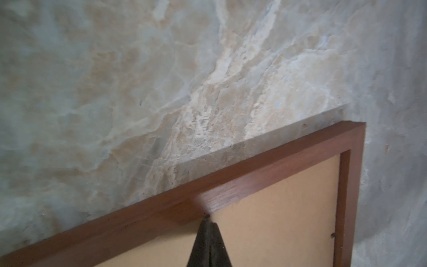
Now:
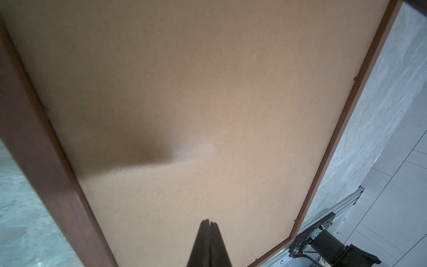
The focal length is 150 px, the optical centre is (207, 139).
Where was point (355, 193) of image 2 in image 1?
out of view
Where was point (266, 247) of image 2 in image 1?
out of view
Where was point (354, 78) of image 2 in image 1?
[336, 230]
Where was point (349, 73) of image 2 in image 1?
[321, 236]
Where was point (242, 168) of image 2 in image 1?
out of view
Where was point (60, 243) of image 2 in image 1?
out of view
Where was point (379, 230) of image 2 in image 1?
out of view
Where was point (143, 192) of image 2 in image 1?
out of view
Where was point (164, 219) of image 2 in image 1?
out of view
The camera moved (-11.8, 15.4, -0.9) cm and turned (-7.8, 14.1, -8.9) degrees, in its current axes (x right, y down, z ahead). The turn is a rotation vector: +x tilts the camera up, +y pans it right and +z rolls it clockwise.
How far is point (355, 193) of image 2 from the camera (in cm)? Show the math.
In image 1: out of view, so can't triangulate
Depth ≈ 53.9 cm
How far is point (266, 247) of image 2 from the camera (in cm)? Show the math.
In image 1: out of view, so can't triangulate
Depth ≈ 31.4 cm
